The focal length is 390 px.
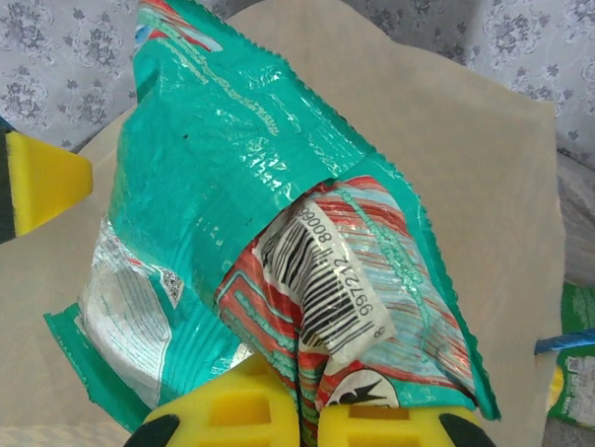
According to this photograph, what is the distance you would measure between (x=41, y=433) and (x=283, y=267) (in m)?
0.210

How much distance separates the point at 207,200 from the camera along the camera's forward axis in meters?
0.077

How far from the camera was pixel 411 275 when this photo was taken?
2.75 inches

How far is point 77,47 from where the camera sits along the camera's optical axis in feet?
1.568

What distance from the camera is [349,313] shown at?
0.212ft

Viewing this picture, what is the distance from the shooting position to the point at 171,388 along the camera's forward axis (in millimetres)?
116

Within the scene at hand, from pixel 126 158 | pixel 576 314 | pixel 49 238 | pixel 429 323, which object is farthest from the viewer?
pixel 576 314

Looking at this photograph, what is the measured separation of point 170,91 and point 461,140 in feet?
0.555

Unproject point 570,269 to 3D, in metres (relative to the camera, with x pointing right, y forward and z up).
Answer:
(0.289, 0.397, -0.049)

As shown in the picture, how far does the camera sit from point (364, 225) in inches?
2.80

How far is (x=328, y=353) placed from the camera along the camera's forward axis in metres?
0.066

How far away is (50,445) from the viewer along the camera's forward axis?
197 millimetres

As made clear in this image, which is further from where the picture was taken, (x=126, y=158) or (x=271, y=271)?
(x=126, y=158)

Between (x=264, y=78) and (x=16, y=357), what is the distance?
18.6 cm

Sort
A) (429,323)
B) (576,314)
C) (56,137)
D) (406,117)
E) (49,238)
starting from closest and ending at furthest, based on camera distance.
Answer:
1. (429,323)
2. (49,238)
3. (406,117)
4. (576,314)
5. (56,137)

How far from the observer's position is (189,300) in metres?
0.106

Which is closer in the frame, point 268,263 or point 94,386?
point 268,263

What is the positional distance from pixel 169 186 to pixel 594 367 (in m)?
0.399

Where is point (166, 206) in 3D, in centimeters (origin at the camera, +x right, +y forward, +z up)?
(-2.8, 8.3, 0.4)

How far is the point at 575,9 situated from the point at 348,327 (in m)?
0.453

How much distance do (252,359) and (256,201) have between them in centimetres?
3.6

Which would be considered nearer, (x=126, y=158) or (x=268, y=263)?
(x=268, y=263)

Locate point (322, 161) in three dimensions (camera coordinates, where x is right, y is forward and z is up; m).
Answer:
(0.005, 0.076, 0.012)
